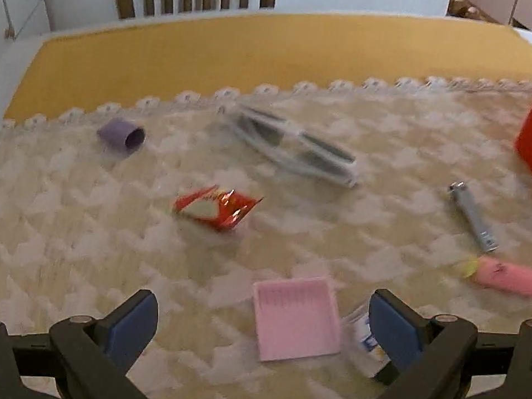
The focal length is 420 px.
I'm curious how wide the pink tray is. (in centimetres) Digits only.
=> 4.5
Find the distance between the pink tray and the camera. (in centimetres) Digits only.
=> 21.2
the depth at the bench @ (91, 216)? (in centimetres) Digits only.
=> 25.4
